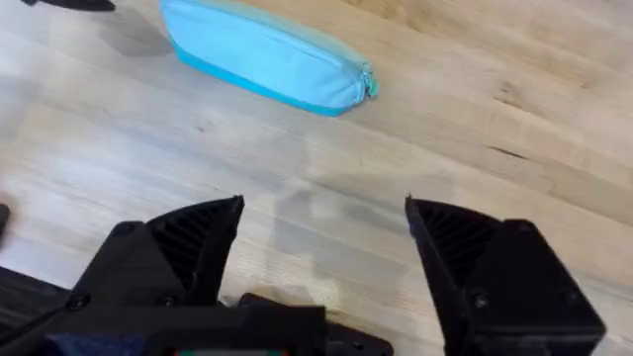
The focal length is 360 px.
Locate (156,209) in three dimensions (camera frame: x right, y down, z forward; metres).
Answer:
(-0.201, 0.045, 0.444)

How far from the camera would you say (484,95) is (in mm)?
460

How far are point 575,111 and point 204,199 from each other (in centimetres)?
48.4

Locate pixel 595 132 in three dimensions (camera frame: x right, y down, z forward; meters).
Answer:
(0.355, -0.053, 0.467)

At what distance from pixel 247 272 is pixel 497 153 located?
0.350 meters

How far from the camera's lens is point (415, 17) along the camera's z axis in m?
0.456

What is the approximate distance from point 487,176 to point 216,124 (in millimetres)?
347

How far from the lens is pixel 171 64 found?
443 millimetres

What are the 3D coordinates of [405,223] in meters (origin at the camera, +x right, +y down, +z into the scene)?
(0.106, 0.065, 0.457)

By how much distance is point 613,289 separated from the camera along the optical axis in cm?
46.8

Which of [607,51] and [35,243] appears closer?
[35,243]

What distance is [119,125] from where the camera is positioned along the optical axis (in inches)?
17.34

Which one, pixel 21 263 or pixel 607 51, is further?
pixel 607 51

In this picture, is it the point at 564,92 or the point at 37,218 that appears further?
the point at 564,92

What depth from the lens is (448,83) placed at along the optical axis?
45.8 cm

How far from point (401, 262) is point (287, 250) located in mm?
144

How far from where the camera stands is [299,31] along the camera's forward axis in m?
0.366

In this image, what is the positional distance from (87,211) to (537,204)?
22.13 inches

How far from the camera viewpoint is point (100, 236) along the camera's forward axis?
44.1 centimetres

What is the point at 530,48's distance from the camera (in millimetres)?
463

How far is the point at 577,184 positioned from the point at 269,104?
1.334ft
